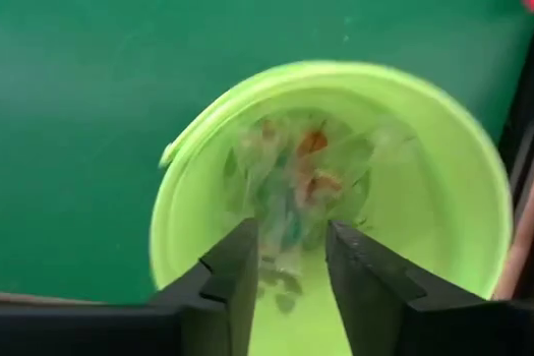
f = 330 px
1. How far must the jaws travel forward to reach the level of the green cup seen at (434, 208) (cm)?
6.2 centimeters.
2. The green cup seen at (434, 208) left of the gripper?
No.
